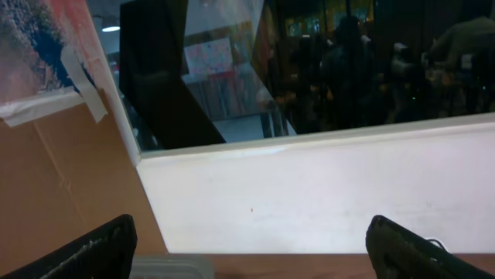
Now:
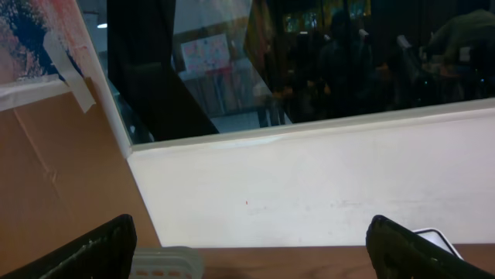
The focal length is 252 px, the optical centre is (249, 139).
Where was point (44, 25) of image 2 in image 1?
[61, 40]
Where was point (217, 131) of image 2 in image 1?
[224, 140]
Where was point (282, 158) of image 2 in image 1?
[287, 168]
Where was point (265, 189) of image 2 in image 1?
[270, 197]
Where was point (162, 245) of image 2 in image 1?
[169, 251]
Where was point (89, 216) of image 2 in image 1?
[100, 223]
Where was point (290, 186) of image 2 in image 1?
[294, 195]
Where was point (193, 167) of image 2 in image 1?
[200, 175]
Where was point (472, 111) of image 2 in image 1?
[471, 126]
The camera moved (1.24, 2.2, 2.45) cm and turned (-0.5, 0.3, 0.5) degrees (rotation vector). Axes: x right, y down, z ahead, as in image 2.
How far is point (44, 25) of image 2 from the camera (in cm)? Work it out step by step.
Match in image 1: (61, 40)
Lens distortion: small
Corrected for the turn = (61, 40) rotated by (0.5, -0.3, -0.5) degrees = (57, 39)
Shift in y = 39 - 25 = 14 px
Pixels from centre = 39 - 139 = -100 px
Depth = (focal length * move down - pixels from centre * move ahead) / shift = (252 * 2.2 - (-100) * 2.45) / 14 = (554.4 - (-245)) / 14 = 799.4 / 14 = 57.1 cm
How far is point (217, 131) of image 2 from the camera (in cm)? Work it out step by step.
Match in image 1: (224, 140)
Lens distortion: small
Corrected for the turn = (224, 140) rotated by (0.5, -0.3, -0.5) degrees = (223, 138)
Shift in y = 138 - 131 = 7 px, too small to triangulate
Estimated depth: about 77.9 cm
